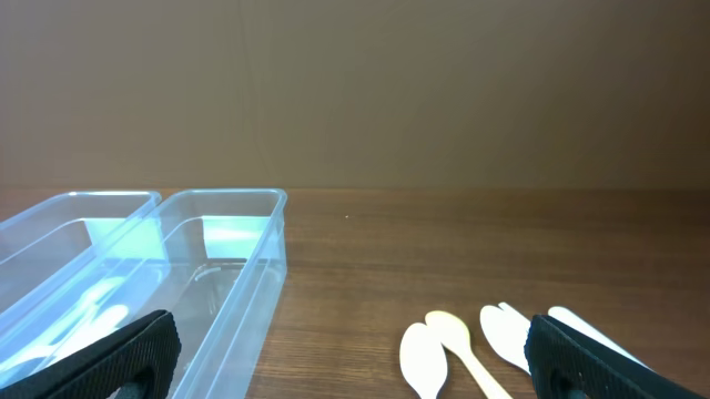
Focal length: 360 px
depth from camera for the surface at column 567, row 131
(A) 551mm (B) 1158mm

(A) 551mm

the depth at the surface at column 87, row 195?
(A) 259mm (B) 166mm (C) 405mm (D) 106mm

(C) 405mm

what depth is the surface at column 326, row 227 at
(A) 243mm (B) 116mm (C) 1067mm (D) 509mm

(D) 509mm

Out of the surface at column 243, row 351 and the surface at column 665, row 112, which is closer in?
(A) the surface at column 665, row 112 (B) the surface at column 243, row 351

(B) the surface at column 243, row 351

